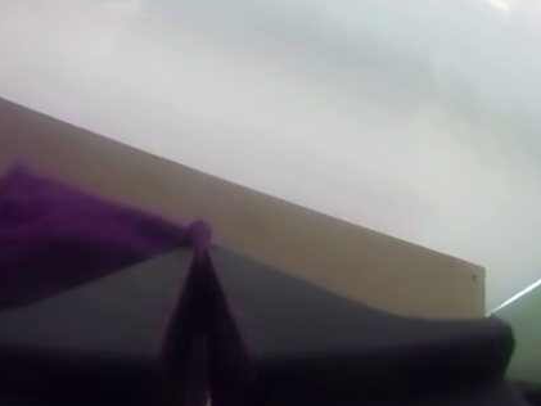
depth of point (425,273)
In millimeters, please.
499

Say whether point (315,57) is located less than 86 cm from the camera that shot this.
yes

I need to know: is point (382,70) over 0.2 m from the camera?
yes

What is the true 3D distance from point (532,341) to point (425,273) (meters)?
0.749

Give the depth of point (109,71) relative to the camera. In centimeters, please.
55.7

